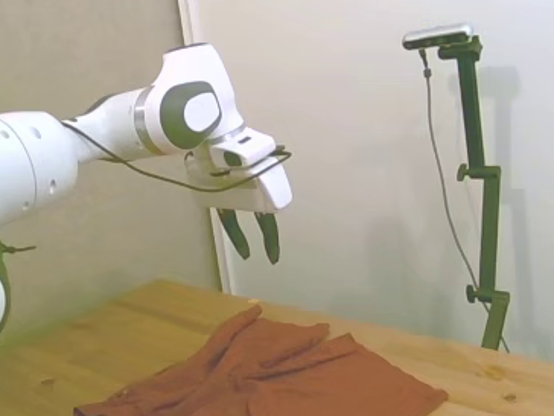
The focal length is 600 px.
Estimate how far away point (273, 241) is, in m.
0.934
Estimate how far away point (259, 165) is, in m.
0.842
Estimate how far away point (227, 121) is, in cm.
85.8
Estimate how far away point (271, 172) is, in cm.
84.5
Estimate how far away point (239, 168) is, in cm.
85.7
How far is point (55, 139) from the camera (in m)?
0.613
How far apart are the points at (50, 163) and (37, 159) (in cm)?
1.6
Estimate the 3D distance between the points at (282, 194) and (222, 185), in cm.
11.4
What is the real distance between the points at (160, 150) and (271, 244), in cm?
24.1
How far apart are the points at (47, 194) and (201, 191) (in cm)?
38.8
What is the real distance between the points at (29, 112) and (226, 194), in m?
0.373
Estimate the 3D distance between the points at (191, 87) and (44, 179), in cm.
25.7
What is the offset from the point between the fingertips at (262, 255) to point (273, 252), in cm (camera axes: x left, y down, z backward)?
-1.6, -0.7, 3.4
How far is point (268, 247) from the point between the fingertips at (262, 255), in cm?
4.5
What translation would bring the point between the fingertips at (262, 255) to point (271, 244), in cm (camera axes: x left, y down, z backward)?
-1.3, -1.9, 4.1
